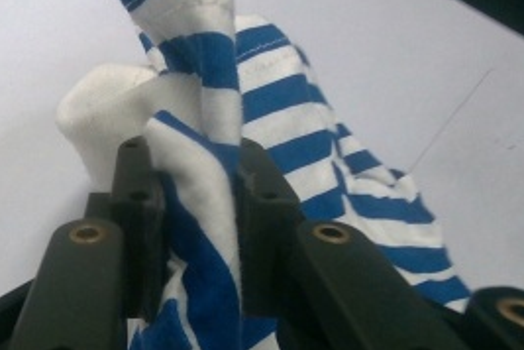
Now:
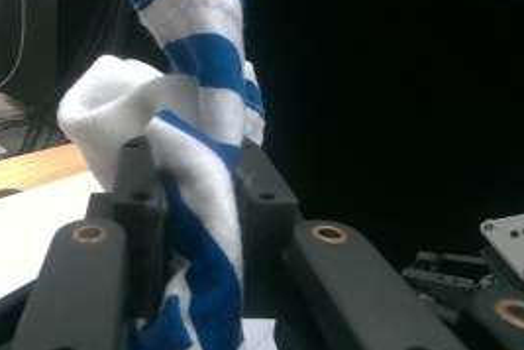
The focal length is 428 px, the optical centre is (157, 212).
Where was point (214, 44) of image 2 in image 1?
moved
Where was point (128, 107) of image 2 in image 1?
moved
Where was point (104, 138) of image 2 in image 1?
moved
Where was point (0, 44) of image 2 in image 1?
out of view
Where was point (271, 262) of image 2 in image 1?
on the gripper
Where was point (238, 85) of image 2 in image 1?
moved
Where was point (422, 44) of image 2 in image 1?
out of view
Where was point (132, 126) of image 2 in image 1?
moved
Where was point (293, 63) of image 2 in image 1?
out of view
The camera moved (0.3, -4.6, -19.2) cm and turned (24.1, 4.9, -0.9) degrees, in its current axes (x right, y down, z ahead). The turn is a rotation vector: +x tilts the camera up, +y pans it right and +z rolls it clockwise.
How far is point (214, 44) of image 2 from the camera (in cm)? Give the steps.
Match in image 1: it moved, so can't triangulate
Estimated depth ≈ 9.3 cm
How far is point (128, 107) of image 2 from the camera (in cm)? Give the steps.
Match in image 1: it moved, so can't triangulate
Estimated depth ≈ 11.3 cm
